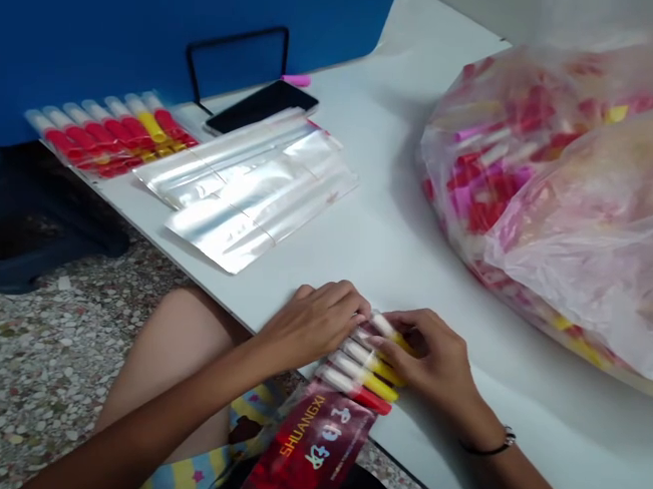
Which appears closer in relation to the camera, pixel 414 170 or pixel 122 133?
pixel 122 133

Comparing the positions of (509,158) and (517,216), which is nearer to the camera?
(517,216)

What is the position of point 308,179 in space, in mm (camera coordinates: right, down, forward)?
(-23, -100, 392)

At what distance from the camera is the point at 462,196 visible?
1.201 feet

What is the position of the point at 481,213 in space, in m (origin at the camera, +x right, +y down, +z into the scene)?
(0.163, -0.041, 0.349)

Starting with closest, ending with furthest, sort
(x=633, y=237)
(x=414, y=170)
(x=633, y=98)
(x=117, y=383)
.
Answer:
(x=633, y=237) < (x=117, y=383) < (x=633, y=98) < (x=414, y=170)

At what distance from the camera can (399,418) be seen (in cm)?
27.2

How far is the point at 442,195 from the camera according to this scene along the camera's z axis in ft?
1.267

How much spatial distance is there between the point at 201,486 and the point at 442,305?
333 mm

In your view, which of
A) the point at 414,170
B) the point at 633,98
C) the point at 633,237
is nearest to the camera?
the point at 633,237

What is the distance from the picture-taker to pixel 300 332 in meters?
0.262

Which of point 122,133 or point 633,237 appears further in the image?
point 122,133

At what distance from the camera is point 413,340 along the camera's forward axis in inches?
12.59

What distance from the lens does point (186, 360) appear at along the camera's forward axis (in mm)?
295

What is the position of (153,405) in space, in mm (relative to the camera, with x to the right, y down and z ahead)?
(-134, 165, 217)

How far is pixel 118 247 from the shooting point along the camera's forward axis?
3.053ft

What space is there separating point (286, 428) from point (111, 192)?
1.222 feet

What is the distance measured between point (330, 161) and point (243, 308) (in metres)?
0.261

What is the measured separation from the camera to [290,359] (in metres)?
0.250

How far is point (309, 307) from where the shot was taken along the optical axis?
278mm

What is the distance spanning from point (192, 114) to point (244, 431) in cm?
52.0

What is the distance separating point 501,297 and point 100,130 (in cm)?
49.1

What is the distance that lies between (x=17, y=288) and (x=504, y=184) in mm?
1162
